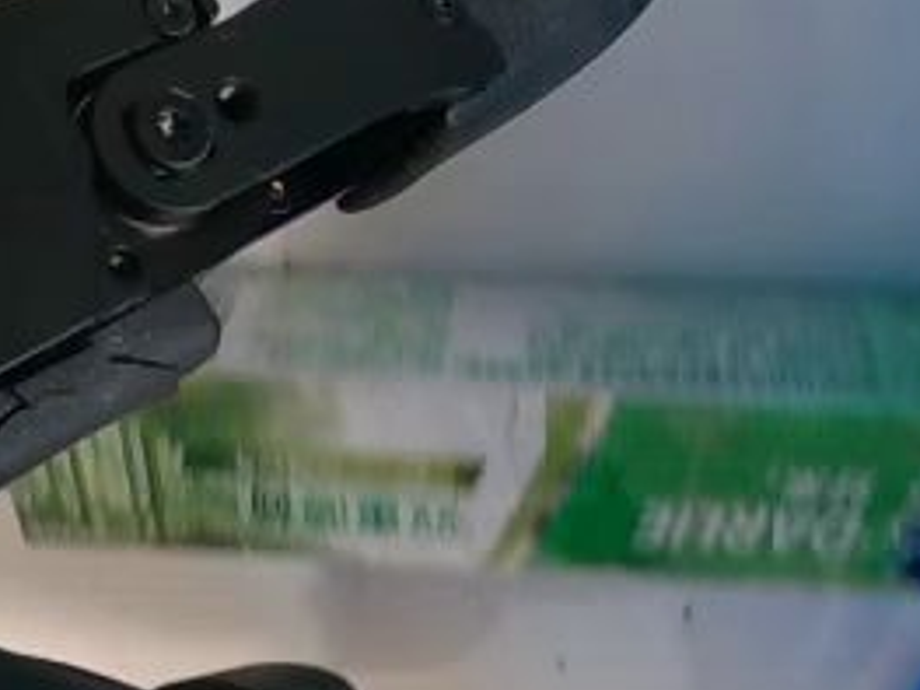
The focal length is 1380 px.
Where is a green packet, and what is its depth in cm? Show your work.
Position in the image: (792, 436)
Endpoints: (562, 565), (573, 288)
Span in pixels = sqrt((573 - 562)**2 + (565 - 288)**2) = 277 px
Physical span ~ 3.7 cm
Depth = focal length * physical span / span in pixels = 1380 * 3.7 / 277 = 18.4 cm
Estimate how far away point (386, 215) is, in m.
0.191
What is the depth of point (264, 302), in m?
0.191
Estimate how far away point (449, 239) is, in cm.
19.2
